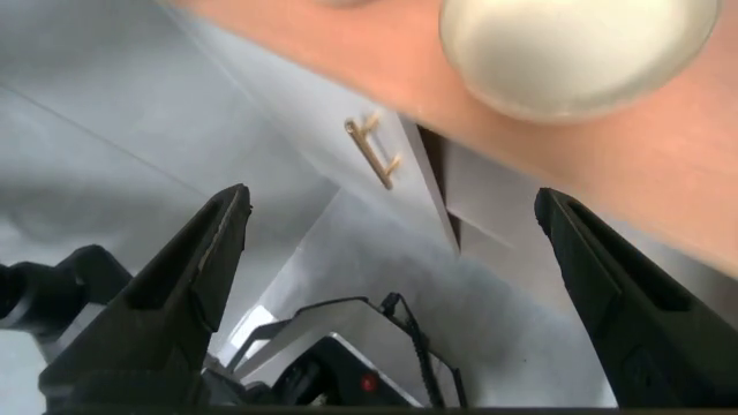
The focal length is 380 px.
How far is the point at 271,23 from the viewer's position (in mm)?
338

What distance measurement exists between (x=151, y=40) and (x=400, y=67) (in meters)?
0.440

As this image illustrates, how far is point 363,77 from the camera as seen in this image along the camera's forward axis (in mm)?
282

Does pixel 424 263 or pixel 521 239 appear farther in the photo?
pixel 424 263

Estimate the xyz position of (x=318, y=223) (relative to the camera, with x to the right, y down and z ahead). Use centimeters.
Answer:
(-14.8, 4.3, 110.8)

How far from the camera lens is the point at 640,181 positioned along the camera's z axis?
0.200m

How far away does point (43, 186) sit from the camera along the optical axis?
1.740ft

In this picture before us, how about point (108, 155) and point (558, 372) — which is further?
point (558, 372)

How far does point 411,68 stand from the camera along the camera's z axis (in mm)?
273

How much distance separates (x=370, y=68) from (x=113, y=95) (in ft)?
1.470

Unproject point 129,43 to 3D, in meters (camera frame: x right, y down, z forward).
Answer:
(-0.331, -0.229, 0.513)

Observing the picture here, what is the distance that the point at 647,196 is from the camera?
196mm

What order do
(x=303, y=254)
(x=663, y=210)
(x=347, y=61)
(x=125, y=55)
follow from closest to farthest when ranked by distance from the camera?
(x=663, y=210) → (x=347, y=61) → (x=125, y=55) → (x=303, y=254)

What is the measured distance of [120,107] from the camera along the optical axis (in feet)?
1.801

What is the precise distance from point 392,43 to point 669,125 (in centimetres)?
18.8

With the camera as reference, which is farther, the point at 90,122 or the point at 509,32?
the point at 90,122

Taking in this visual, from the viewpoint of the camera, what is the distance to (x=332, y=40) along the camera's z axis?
30.7 cm

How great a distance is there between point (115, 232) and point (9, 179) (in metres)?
0.177

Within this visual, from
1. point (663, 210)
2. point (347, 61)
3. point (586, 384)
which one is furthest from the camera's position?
point (586, 384)

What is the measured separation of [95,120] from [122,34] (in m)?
0.129

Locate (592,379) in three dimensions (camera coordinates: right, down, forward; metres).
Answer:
(0.471, 0.363, 0.791)

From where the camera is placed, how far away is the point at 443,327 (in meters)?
0.935

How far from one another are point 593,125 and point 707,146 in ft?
0.180
